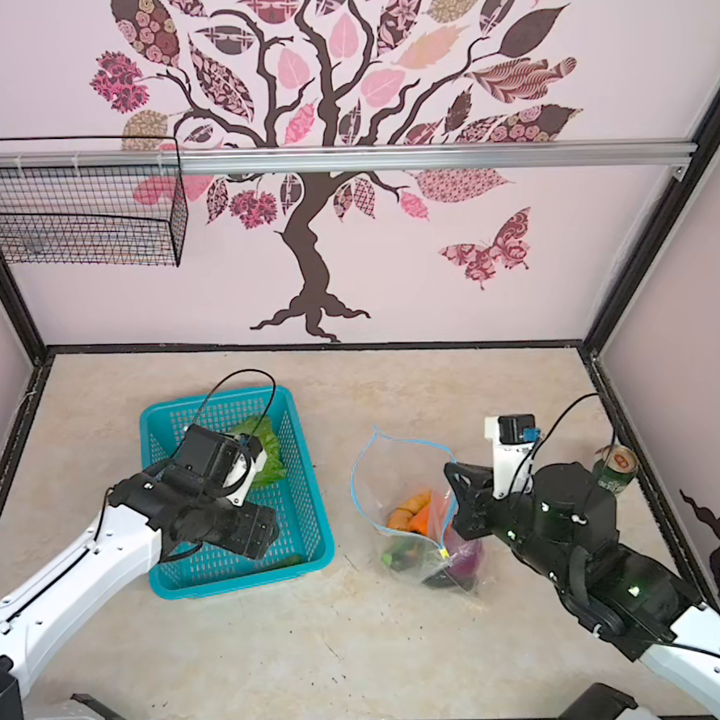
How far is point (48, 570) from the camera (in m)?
0.495
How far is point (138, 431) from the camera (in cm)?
98.5
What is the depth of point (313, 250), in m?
1.114
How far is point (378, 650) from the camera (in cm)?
85.4
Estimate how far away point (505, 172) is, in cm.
99.5
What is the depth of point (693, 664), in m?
0.478
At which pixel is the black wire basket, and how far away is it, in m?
(40, 200), 0.965 m
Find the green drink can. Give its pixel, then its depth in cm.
(617, 465), 92.1 cm
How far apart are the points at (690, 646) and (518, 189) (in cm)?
78.5
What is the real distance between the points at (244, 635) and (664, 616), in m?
0.563
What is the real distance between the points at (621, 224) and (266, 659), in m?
0.984
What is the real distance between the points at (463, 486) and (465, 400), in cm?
46.3
